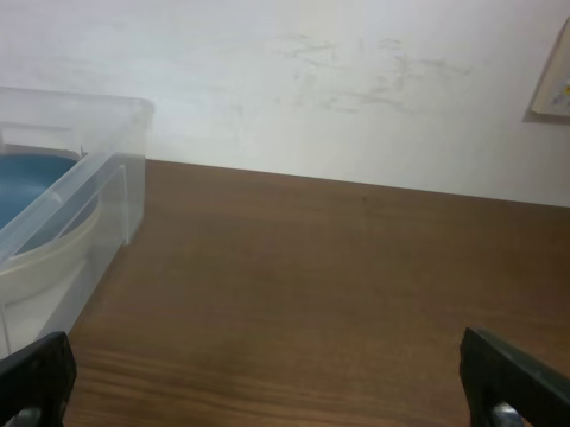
Measured from the camera, the farther of the spot at pixel column 304, row 56 and the spot at pixel column 406, row 380 is the spot at pixel column 304, row 56.
The spot at pixel column 228, row 67 appears at a camera distance of five hundred fifty-five millimetres.
Between the spot at pixel column 58, row 337 and the spot at pixel column 473, row 50, the object deeper in the scene is the spot at pixel column 473, row 50.
